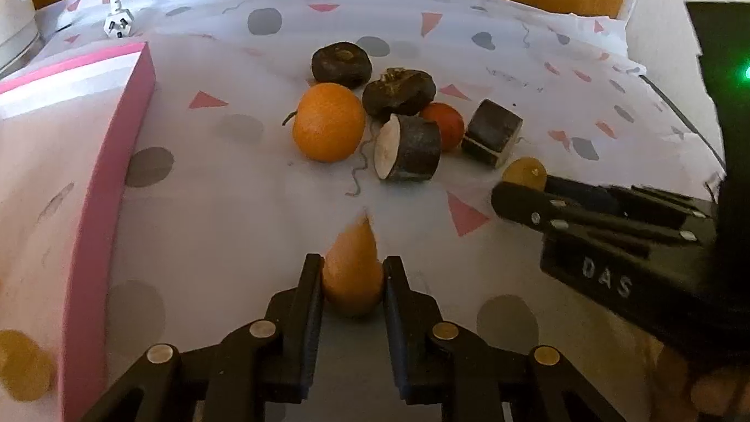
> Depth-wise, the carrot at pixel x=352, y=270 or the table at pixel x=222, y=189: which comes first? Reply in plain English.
Measured from the camera, the closer of the carrot at pixel x=352, y=270 and the table at pixel x=222, y=189 is the carrot.
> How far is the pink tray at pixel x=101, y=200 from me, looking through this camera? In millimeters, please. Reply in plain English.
The pink tray at pixel x=101, y=200 lies at roughly 108 mm from the camera.
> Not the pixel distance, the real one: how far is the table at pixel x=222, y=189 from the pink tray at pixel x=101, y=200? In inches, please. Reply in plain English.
From the table at pixel x=222, y=189 to the pink tray at pixel x=101, y=200 it is 2.3 in.
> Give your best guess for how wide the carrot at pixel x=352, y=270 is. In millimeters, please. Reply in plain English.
The carrot at pixel x=352, y=270 is approximately 20 mm in width.
